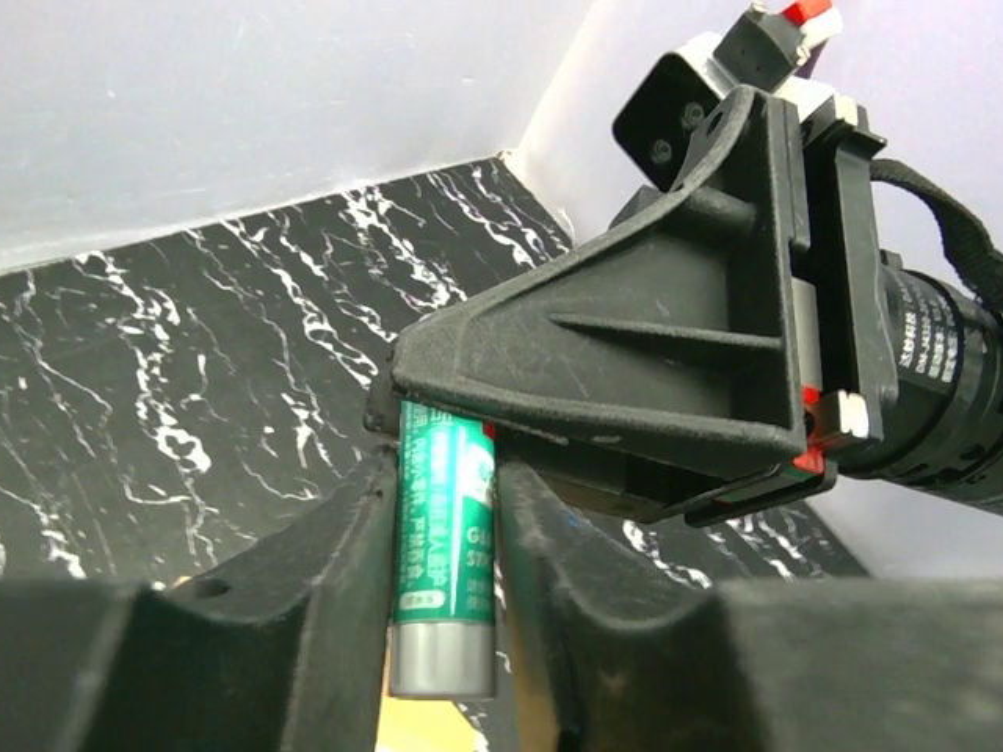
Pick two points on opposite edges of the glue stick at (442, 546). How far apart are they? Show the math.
Actual span ≈ 5.1 cm
Endpoints: (442, 411), (442, 699)
Span in pixels = 699 - 411 = 288 px
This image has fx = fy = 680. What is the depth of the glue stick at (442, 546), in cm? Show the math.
Distance = focal length * actual span / span in pixels = 680 * 5.1 / 288 = 12.0 cm
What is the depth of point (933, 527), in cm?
71.6
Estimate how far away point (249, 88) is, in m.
0.525
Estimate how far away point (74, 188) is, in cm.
48.4
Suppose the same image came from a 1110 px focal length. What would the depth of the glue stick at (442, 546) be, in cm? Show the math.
Distance = focal length * actual span / span in pixels = 1110 * 5.1 / 288 = 19.7 cm
